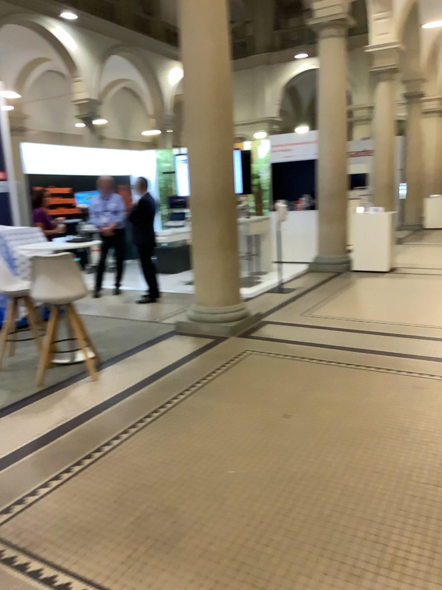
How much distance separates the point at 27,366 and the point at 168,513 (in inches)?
106

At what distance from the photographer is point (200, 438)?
303cm

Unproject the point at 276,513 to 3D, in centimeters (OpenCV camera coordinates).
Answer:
(26, 105, 229)

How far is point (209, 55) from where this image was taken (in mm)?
4809

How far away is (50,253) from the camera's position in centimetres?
412

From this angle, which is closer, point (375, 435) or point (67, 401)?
point (375, 435)

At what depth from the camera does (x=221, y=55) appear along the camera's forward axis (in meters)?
4.84

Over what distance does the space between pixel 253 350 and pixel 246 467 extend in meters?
1.95

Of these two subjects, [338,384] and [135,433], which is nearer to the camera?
[135,433]

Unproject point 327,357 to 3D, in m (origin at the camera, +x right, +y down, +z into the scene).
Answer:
(0.93, 0.60, 4.31)

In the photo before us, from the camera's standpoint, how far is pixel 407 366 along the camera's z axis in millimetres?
4012

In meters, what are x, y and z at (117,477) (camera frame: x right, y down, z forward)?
(-0.55, 1.01, 2.65)

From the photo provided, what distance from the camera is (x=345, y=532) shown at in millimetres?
2143

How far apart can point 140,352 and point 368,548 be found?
303 cm

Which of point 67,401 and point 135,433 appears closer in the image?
point 135,433

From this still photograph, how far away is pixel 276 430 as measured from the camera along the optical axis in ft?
10.1

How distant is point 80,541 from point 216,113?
4032 millimetres

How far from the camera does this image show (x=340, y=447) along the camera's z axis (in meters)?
2.84

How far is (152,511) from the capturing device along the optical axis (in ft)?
7.72

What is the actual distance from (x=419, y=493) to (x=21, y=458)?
2180 mm

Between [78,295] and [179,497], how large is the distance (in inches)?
82.1
